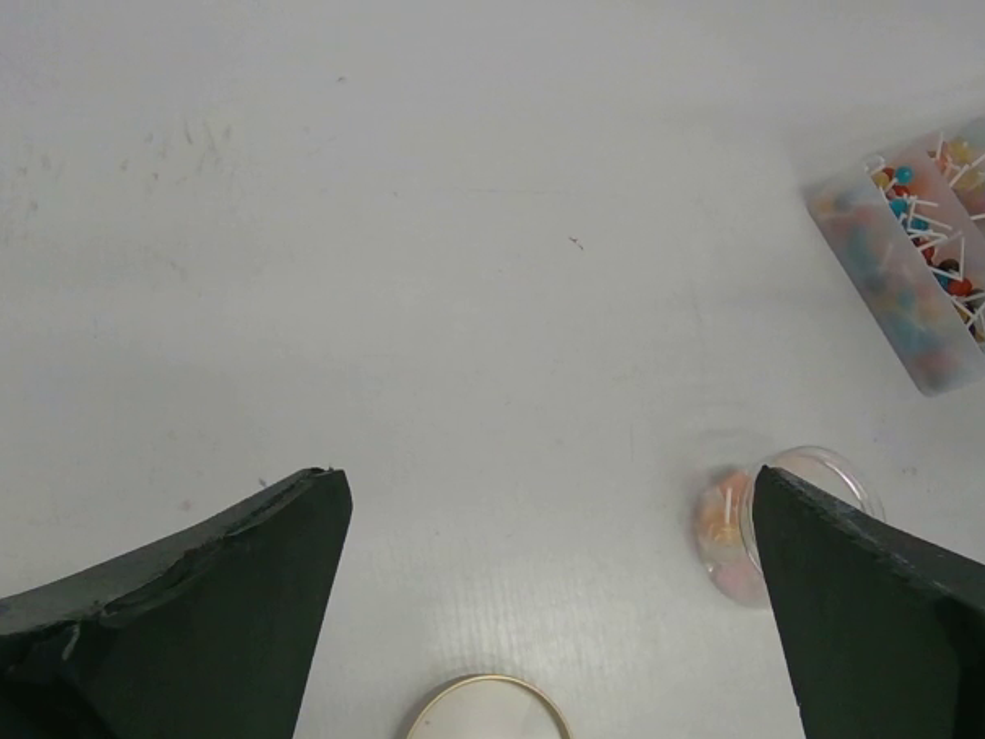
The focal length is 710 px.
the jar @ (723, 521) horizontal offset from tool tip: right: 3.9 inches
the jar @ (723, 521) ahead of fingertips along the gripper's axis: 5.0 inches
